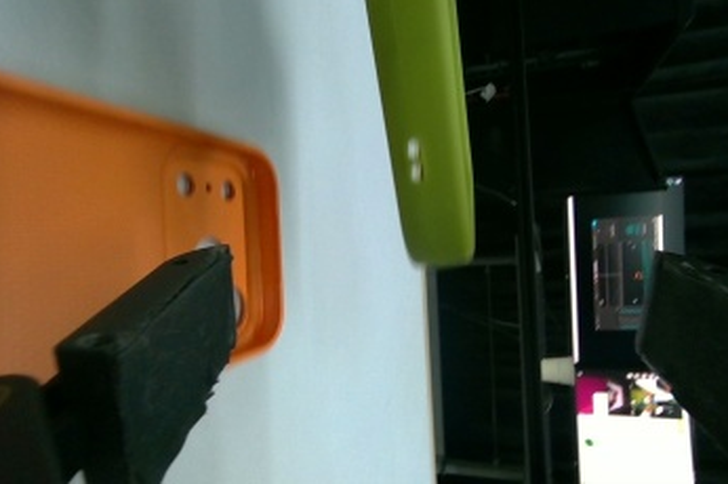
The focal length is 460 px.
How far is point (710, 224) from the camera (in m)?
1.49
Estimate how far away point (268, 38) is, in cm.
19.9
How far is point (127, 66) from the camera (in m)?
0.13
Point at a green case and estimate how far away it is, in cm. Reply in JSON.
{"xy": [411, 5], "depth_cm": 8.3}
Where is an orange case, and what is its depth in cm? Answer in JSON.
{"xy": [70, 215], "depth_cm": 11.0}
